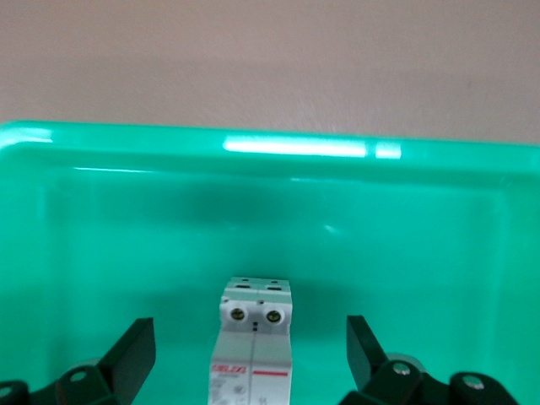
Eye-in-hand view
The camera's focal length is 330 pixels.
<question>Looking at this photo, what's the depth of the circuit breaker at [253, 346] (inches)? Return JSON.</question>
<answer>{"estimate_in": 6.0}</answer>
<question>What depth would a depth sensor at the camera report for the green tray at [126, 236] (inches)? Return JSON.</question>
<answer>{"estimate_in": 8.1}</answer>
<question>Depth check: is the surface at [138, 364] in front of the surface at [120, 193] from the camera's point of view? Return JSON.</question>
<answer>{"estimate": true}</answer>
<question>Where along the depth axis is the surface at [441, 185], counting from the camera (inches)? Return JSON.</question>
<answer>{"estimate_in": 7.8}</answer>
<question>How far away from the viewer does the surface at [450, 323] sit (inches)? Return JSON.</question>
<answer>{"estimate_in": 8.3}</answer>
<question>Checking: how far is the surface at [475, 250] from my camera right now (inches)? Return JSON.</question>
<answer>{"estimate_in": 8.1}</answer>
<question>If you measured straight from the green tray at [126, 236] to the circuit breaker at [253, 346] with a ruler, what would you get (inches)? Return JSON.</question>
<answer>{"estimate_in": 4.3}</answer>
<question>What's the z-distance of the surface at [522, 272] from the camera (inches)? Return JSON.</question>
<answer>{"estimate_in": 7.6}</answer>
